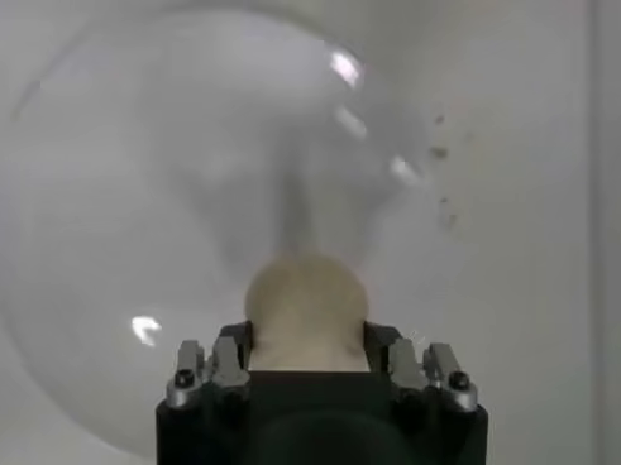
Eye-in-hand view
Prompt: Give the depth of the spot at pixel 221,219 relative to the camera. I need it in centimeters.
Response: 29.9cm

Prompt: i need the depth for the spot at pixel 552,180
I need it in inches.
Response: 14.1in

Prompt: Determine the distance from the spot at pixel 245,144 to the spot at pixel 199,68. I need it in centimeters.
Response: 6.1cm

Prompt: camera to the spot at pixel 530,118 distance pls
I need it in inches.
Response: 14.0in

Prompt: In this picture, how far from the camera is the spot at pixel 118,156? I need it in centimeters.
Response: 28.2cm

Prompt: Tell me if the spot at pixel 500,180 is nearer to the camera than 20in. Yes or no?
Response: Yes

